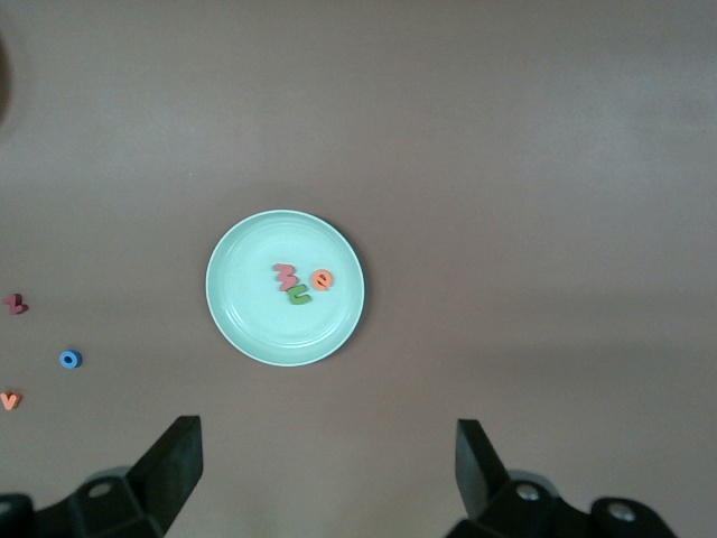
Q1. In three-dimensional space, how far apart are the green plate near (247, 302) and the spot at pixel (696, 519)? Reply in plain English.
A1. Measured in 3D, the distance from the green plate near (247, 302) to the spot at pixel (696, 519) is 67.2 centimetres.

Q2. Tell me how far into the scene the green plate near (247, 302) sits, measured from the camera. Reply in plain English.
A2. From where the picture was taken, the green plate near (247, 302) is about 56.2 centimetres away.

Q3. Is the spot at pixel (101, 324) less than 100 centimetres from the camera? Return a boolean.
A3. true

